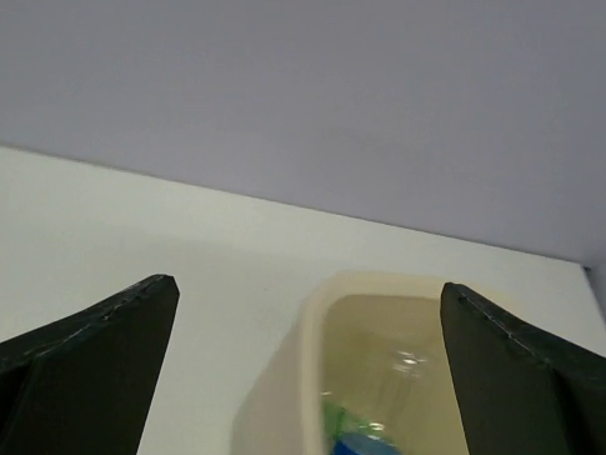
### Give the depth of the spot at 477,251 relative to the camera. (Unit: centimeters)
81.5 centimetres

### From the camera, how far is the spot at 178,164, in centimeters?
65.1 centimetres

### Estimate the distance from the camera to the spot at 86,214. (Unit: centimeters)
60.4 centimetres

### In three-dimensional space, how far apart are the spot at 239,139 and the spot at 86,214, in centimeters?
20.5 centimetres

